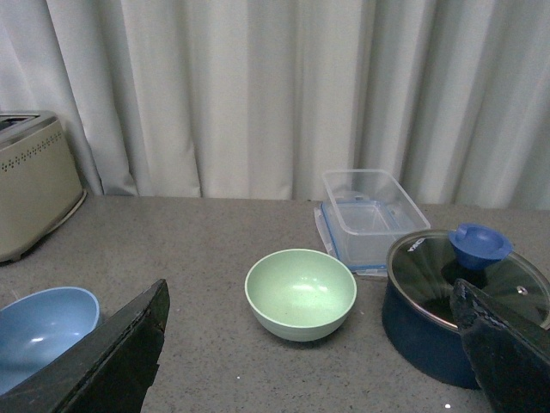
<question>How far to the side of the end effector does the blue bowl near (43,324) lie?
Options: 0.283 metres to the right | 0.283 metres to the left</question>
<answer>0.283 metres to the left</answer>
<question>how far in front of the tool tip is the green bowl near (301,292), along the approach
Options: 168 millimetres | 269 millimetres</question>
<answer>269 millimetres</answer>
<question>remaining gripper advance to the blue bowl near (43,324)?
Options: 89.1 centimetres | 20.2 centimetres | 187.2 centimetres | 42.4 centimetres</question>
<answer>20.2 centimetres</answer>
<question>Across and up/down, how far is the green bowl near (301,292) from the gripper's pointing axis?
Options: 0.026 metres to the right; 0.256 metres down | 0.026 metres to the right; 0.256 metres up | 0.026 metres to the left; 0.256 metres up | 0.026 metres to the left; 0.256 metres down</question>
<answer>0.026 metres to the right; 0.256 metres down</answer>
